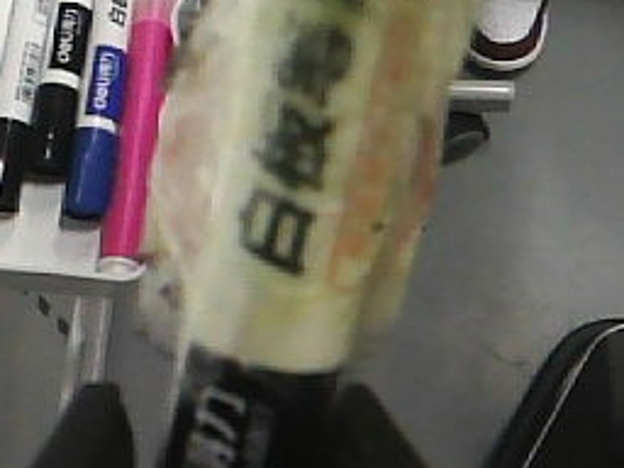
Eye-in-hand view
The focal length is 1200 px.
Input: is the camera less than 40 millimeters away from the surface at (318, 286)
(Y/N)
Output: N
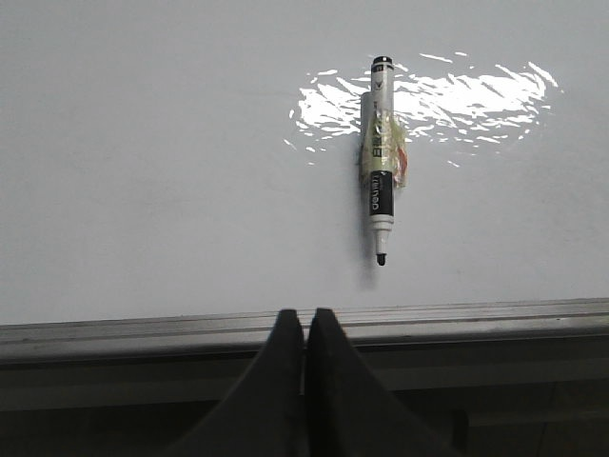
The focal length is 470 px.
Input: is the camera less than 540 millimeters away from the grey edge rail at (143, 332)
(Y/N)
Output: Y
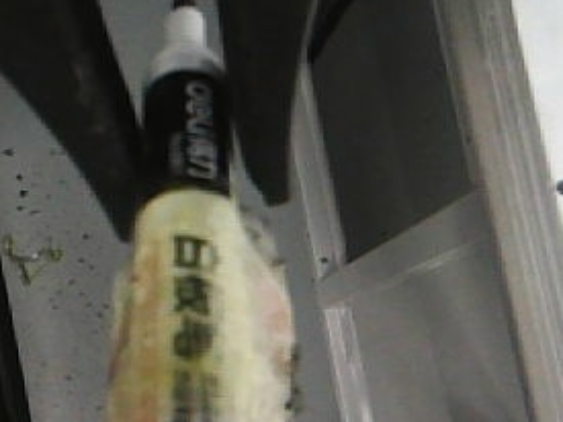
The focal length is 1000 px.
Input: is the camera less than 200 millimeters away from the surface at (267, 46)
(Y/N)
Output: Y
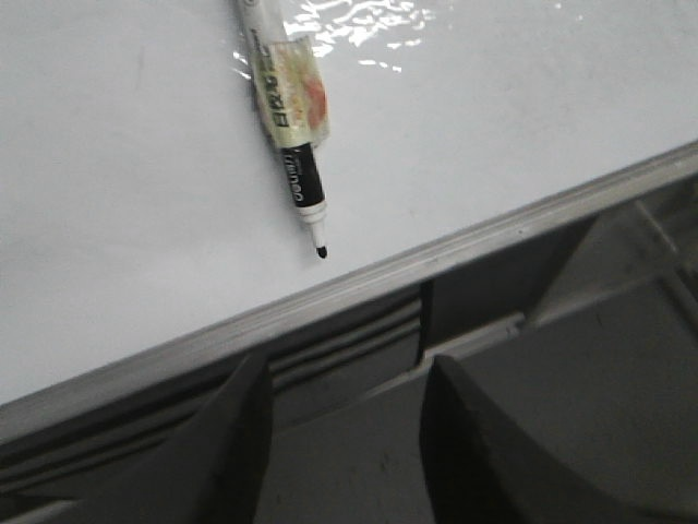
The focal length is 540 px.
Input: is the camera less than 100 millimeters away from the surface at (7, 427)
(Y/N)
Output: N
